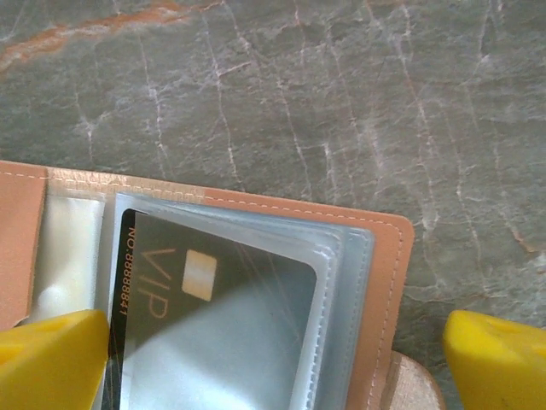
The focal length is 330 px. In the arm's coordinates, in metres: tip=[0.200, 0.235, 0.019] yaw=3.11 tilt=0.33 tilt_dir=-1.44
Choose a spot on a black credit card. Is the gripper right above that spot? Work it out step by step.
Black credit card: at (213, 307)
Spot straight below the gripper: (277, 327)
Error right in the image ≈ -0.016 m
Error up in the image ≈ 0.009 m
Image right, in the arm's axes = (cos(yaw), sin(yaw)) = (cos(3.11), sin(3.11)) = (-1.000, 0.032)
Image up, in the arm's axes = (-sin(yaw), cos(yaw)) = (-0.032, -1.000)
Move = error right · image right + error up · image up = -0.016 · (-1.000, 0.032) + 0.009 · (-0.032, -1.000) = (0.016, -0.010) m
Goal = tip + move = (0.200, 0.235) + (0.016, -0.010) = (0.216, 0.225) m
Distance to move = √(0.016² + (-0.010)²) = 0.019 m
Lined up (within 0.02 m)? 0.019 < 0.02, so yes
